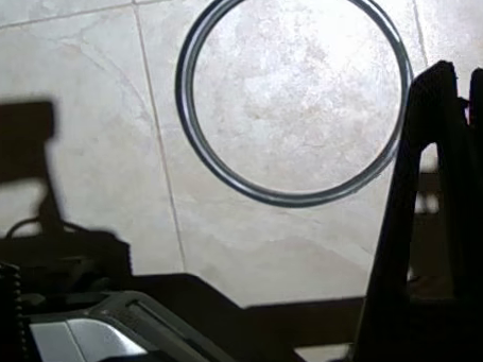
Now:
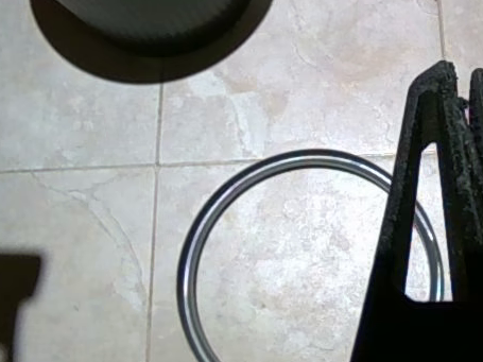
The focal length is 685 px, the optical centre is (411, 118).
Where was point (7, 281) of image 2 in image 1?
[26, 125]
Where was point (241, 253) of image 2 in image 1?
[228, 73]
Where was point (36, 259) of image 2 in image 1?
[47, 103]
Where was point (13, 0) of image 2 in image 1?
out of view
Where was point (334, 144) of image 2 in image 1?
out of view
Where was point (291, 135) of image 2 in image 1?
out of view
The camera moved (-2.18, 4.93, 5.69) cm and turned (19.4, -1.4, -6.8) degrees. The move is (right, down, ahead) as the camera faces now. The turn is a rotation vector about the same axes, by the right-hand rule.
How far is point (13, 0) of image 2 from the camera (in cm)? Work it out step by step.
In image 1: out of view, so can't triangulate
Depth by eye: about 75.5 cm
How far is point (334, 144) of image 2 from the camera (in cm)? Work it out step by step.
In image 1: out of view, so can't triangulate
Depth by eye: about 72.0 cm
